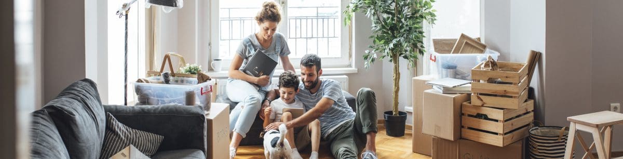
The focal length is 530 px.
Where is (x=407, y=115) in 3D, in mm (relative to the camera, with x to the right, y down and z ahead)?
(870, 328, 4797)

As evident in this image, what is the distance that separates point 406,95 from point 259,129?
5.05 ft

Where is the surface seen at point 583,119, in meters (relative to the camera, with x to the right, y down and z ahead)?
(1.42, 0.21, 2.75)

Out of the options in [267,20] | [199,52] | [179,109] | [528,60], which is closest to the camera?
[179,109]

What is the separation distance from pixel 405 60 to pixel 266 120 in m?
1.66

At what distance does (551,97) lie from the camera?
3.30m

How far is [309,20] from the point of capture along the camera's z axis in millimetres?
5117

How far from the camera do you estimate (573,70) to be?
10.9ft

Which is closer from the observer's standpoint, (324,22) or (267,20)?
(267,20)

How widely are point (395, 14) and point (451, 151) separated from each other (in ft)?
4.32

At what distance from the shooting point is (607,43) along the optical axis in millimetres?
3555

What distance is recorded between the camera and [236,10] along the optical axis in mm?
4996

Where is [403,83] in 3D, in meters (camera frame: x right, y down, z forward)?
(0.85, 0.04, 4.84)

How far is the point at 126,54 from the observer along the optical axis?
2.67m

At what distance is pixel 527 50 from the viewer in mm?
3502

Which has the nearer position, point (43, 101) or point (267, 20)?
point (43, 101)

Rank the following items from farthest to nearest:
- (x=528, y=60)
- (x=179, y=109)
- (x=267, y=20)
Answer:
(x=267, y=20)
(x=528, y=60)
(x=179, y=109)

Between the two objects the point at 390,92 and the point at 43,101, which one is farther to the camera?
the point at 390,92

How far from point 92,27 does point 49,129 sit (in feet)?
3.65

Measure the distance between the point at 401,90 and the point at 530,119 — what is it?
167 centimetres

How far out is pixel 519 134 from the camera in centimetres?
320

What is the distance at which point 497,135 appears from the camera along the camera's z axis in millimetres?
3078

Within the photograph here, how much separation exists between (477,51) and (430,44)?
3.34ft
